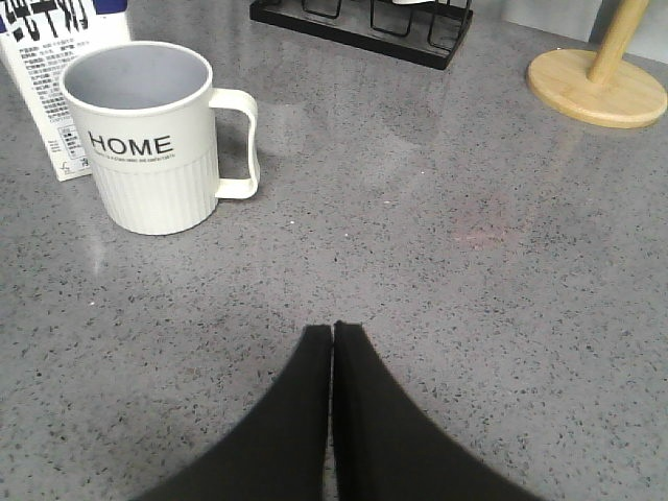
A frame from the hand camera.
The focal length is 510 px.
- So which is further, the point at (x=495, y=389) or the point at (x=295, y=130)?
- The point at (x=295, y=130)
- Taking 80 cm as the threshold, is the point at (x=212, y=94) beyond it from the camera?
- No
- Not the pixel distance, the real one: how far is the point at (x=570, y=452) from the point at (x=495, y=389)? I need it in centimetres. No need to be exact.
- About 5 cm
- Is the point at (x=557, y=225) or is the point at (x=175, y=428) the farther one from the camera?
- The point at (x=557, y=225)
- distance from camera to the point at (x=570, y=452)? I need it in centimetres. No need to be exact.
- About 26 cm
